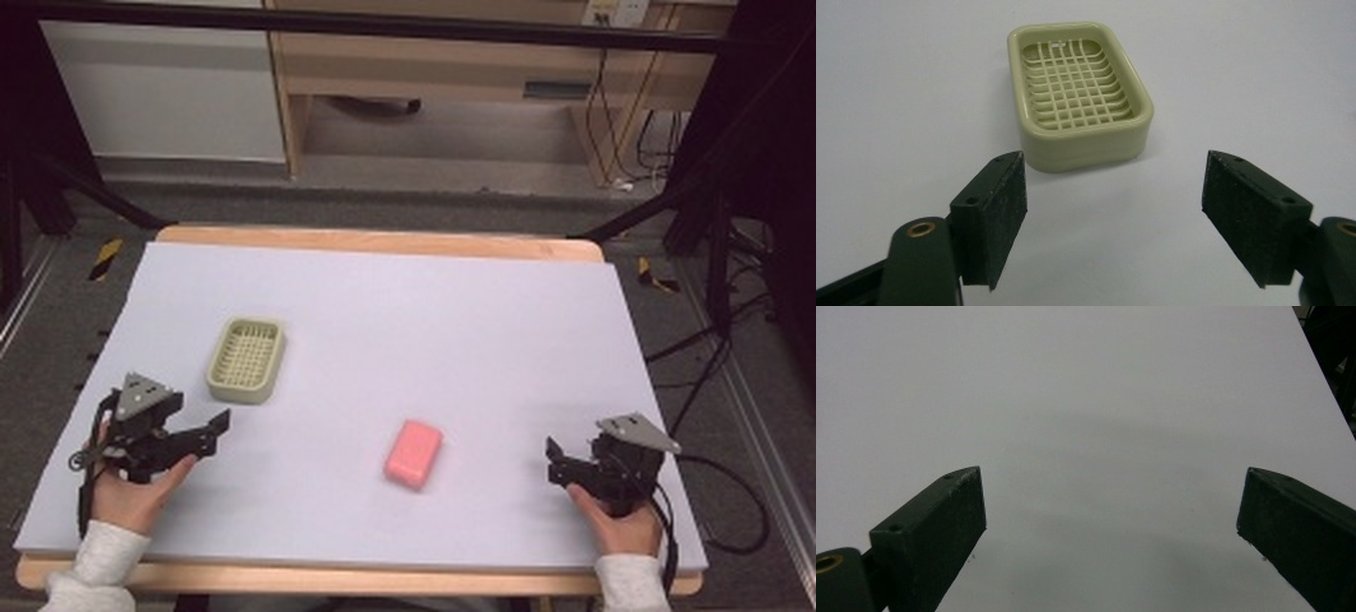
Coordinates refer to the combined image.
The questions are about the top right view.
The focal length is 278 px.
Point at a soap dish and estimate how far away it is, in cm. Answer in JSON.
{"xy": [1078, 92], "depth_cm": 20.2}
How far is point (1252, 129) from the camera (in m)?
0.21
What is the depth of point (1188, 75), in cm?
24.7
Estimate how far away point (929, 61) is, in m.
0.24
